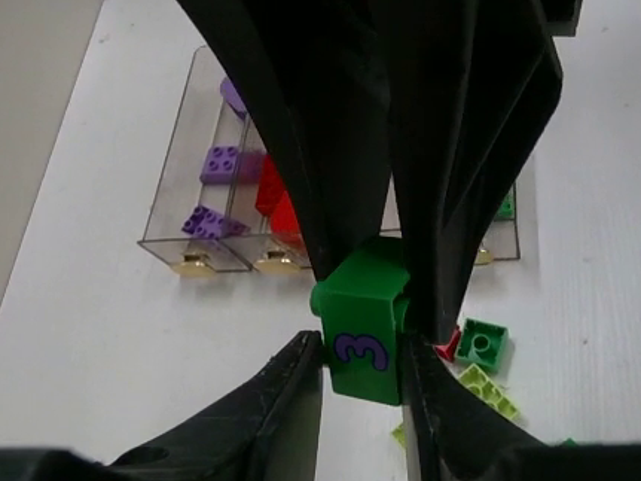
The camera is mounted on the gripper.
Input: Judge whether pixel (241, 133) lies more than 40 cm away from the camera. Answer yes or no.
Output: Yes
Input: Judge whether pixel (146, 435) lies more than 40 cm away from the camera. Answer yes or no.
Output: Yes
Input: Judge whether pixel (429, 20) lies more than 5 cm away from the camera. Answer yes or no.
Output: Yes
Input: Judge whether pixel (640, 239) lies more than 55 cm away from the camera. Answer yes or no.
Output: No
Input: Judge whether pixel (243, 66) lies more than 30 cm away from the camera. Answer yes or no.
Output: No
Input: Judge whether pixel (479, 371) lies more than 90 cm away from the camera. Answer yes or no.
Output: No
